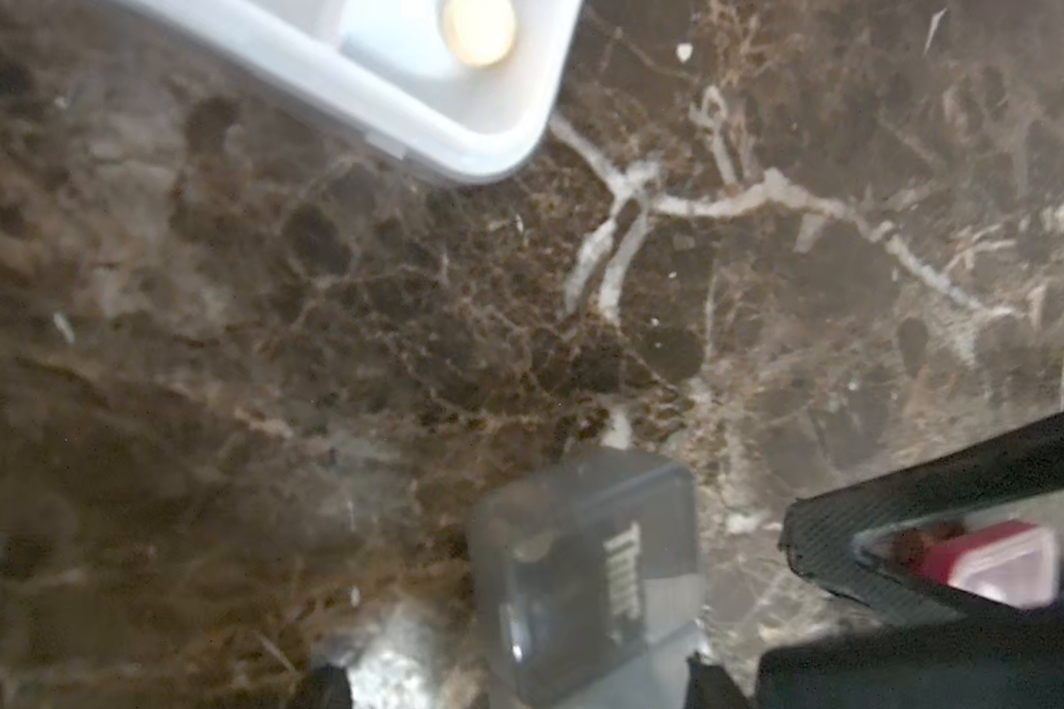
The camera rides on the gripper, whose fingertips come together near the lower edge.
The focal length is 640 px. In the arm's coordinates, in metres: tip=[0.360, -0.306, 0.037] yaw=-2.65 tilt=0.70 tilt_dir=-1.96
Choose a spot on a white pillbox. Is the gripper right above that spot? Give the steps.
White pillbox: at (206, 4)
Spot straight below the gripper: (514, 704)
Error right in the picture ≈ -0.039 m
Error up in the picture ≈ 0.088 m
Picture right, in the arm's axes = (cos(yaw), sin(yaw)) = (cos(-2.65), sin(-2.65)) = (-0.882, -0.472)
Picture up, in the arm's axes = (-sin(yaw), cos(yaw)) = (0.472, -0.882)
Move = error right × picture right + error up × picture up = -0.039 × (-0.882, -0.472) + 0.088 × (0.472, -0.882) = (0.076, -0.059) m
Target = tip + move = (0.360, -0.306) + (0.076, -0.059) = (0.436, -0.365) m
Distance to move = √(0.076² + (-0.059)²) = 0.096 m
Lined up (within 0.02 m)? 0.096 ≥ 0.02, so no
